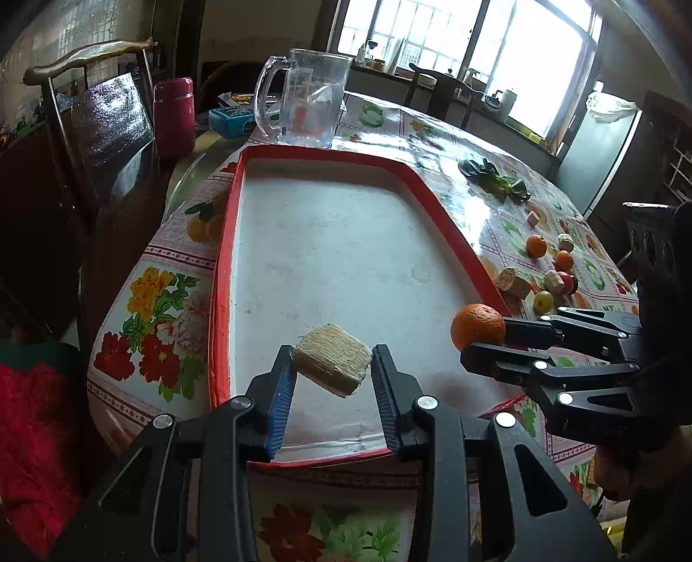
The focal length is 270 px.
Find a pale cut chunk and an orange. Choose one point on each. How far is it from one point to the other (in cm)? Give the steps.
Pale cut chunk: pixel (328, 356), depth ≈ 10.6 cm
Orange: pixel (479, 323), depth ≈ 13.9 cm
Difference across the image ≈ 8.8 cm
Depth difference = 13.9 - 10.6 = 3.3 cm
Total distance = sqrt(difference across the image^2 + depth difference^2) = sqrt(8.8^2 + 3.3^2) = 9.4 cm
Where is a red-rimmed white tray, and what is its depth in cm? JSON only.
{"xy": [344, 238], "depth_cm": 23.4}
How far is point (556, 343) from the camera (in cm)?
12.4
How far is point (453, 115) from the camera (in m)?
1.25
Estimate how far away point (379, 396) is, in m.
0.10
